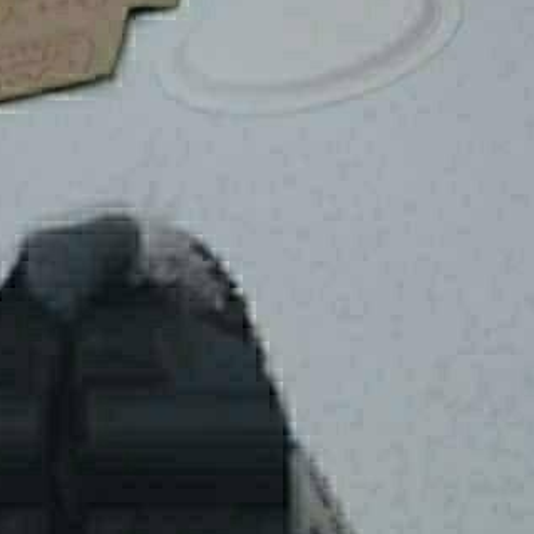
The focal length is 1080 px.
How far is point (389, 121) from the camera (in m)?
0.629
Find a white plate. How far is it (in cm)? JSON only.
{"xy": [308, 41], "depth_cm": 73.4}
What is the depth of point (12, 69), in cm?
82.9
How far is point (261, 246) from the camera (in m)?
0.569
